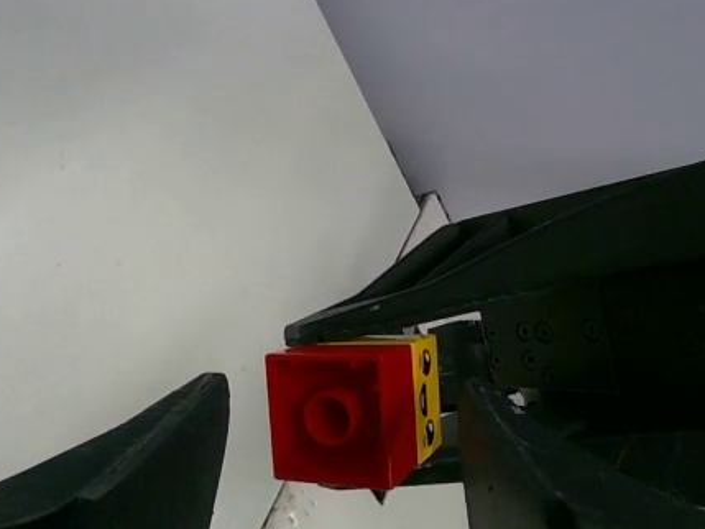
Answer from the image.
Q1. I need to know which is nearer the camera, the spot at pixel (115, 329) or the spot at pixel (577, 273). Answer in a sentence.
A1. In the comparison between the spot at pixel (115, 329) and the spot at pixel (577, 273), the closer to the camera is the spot at pixel (577, 273).

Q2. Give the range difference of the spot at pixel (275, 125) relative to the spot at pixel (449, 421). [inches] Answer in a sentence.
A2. Behind the spot at pixel (449, 421), at a greater camera distance, sits the spot at pixel (275, 125), by 16.0 inches.

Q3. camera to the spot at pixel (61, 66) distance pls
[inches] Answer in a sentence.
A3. In camera coordinates, the spot at pixel (61, 66) has a depth of 16.4 inches.

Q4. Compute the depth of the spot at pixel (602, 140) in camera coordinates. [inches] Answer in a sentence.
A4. Along the camera's viewing axis, the spot at pixel (602, 140) is 28.8 inches out.

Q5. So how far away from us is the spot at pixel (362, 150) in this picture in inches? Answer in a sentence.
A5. Measured from the camera, the spot at pixel (362, 150) is 28.2 inches away.

